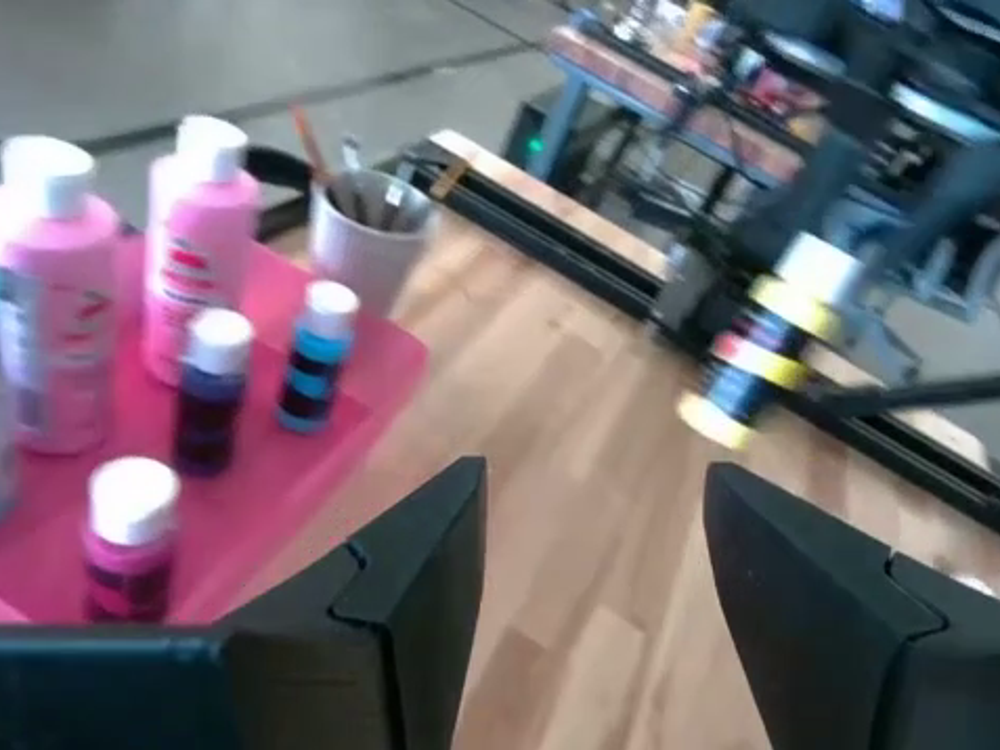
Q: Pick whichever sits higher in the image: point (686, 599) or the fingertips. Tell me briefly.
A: In the image, the fingertips appear higher than point (686, 599).
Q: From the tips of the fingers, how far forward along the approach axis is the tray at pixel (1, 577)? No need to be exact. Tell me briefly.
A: About 16 cm, forward only.
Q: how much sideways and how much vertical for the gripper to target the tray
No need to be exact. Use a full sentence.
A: Move 25 cm to the left and 13 cm down to align with the tray.
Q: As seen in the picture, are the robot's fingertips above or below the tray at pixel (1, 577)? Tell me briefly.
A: The robot's fingertips appear above the tray at pixel (1, 577) in the picture.
